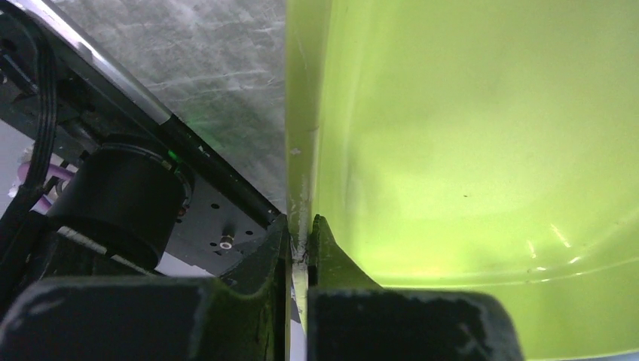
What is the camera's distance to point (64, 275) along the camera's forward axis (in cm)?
11.9

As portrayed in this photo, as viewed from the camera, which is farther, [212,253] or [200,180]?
[212,253]

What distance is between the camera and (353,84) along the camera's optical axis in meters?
0.169

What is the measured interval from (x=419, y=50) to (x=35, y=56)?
19.0cm

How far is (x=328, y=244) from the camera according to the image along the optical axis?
0.340ft

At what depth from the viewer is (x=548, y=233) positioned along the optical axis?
0.268 m

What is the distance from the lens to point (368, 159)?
0.684 feet

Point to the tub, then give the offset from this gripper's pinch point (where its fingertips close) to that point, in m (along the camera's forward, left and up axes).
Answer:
(467, 150), offset (0.057, -0.101, 0.038)

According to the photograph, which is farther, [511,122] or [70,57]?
[511,122]

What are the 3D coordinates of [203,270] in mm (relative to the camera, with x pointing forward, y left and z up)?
(334, 118, -91)

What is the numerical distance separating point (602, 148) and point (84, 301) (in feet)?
0.883

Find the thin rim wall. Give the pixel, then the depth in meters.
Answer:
(302,173), 0.116 meters

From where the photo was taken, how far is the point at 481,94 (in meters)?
0.177

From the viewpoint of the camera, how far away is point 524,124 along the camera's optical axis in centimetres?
19.2

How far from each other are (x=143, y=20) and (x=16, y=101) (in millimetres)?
94

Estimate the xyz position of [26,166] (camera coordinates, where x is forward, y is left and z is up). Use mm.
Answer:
(221, 201, 11)

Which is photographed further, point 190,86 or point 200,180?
point 200,180

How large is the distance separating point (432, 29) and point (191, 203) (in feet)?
0.640

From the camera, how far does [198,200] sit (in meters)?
0.241
